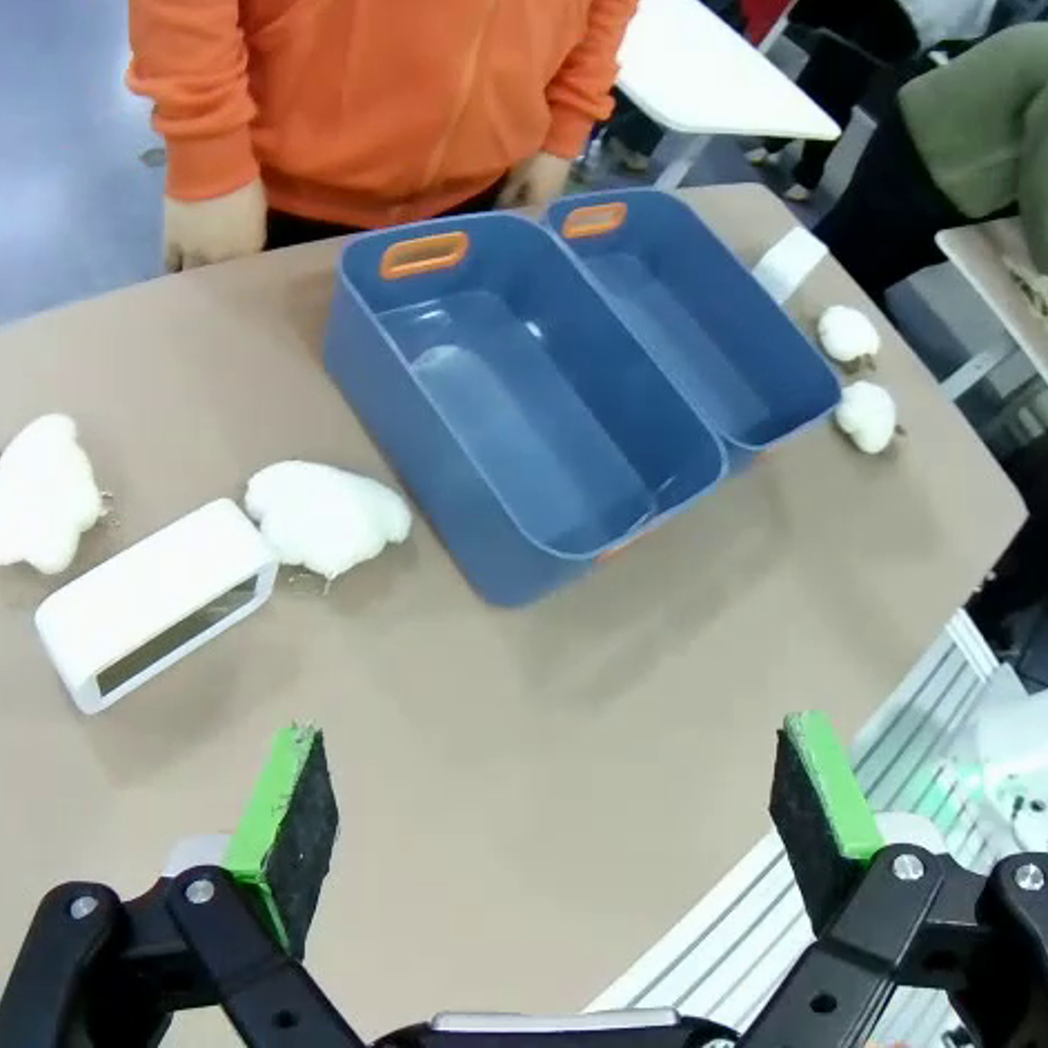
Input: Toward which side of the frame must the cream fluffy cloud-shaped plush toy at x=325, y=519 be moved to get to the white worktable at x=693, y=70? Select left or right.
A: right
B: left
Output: A: right
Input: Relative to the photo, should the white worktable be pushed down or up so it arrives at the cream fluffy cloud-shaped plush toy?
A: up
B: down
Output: B: down
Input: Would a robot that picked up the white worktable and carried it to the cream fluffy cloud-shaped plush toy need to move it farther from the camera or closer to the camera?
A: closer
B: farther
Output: A: closer
